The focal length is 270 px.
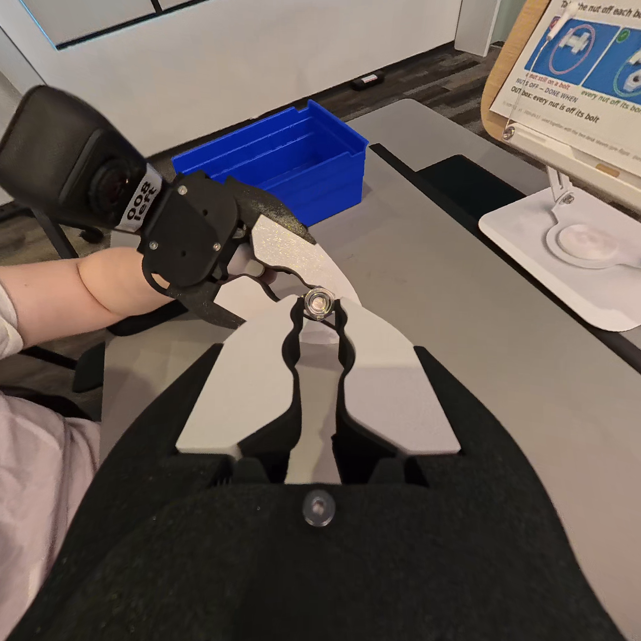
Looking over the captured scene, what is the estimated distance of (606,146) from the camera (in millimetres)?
232

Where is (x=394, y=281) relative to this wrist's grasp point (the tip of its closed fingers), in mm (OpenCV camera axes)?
(106, -45, 240)

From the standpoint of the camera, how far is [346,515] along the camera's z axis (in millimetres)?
48

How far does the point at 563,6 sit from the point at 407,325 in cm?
32.4

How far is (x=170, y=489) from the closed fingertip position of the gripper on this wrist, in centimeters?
10.3

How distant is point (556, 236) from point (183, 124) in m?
2.846

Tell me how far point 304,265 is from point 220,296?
6.0 centimetres

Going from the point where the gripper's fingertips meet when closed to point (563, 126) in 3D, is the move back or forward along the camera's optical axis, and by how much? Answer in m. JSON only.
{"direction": "forward", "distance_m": 0.111}

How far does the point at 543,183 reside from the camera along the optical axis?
433 millimetres

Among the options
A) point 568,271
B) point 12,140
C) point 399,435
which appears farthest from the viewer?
point 568,271

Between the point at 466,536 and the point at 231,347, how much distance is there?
0.077 meters

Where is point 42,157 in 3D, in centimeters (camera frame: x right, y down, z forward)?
(-9.8, -5.8, 9.5)

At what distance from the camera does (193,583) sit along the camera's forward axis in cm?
4.0

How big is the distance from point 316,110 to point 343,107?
7.828ft

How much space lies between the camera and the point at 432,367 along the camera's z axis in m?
0.085

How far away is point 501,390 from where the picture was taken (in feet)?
0.940

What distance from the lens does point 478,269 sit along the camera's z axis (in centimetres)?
37.0

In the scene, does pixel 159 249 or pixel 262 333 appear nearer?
pixel 262 333

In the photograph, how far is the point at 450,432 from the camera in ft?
0.218

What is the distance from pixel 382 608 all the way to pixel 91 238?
95.66 inches

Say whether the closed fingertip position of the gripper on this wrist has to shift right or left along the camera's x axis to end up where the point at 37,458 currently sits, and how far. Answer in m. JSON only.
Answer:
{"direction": "left", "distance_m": 0.312}

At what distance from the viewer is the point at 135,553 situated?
0.140ft

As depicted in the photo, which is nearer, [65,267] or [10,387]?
[65,267]

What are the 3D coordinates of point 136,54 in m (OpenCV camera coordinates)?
(-1.283, -1.855, 1.878)

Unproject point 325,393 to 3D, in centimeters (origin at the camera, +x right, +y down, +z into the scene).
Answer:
(0.6, 8.7, 31.8)

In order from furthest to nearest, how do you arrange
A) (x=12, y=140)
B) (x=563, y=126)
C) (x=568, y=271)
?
(x=568, y=271) → (x=563, y=126) → (x=12, y=140)

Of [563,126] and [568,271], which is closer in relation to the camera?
[563,126]
